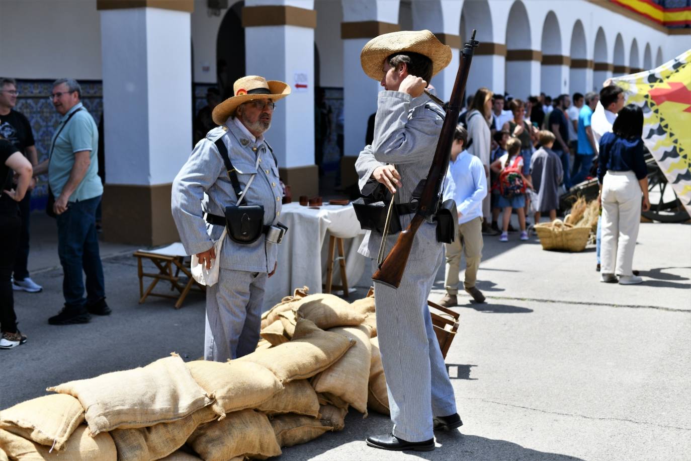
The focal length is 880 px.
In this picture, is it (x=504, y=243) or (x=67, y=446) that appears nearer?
(x=67, y=446)

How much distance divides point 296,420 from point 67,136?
3341 mm

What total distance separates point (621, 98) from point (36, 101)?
7.65 metres

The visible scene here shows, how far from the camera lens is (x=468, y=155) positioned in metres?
7.14

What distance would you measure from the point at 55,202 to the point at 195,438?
3.29 meters

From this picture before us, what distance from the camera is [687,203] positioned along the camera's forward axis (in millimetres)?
8500

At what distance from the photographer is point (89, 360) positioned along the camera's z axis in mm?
5664

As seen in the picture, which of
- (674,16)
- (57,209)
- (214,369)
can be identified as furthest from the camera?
(674,16)

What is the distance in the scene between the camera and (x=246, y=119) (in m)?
4.70

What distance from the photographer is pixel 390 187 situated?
152 inches

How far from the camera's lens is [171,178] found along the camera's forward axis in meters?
9.98

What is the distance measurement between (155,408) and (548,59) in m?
22.8

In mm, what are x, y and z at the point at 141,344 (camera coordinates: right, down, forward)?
(-1398, 781, 6051)

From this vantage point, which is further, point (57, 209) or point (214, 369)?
point (57, 209)

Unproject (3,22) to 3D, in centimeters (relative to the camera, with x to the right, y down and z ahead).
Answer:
(-442, -268, 1140)

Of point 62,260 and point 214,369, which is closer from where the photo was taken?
point 214,369

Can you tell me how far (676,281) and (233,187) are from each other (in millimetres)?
5410

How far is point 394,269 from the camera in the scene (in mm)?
3857

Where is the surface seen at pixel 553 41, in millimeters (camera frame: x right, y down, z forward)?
(5825, -5289, 24719)

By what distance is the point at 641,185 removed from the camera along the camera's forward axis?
7.98m

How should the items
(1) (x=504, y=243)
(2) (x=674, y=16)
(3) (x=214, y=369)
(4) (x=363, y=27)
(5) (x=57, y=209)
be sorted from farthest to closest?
(2) (x=674, y=16), (4) (x=363, y=27), (1) (x=504, y=243), (5) (x=57, y=209), (3) (x=214, y=369)

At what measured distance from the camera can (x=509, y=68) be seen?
2194 cm

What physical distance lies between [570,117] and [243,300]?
15117mm
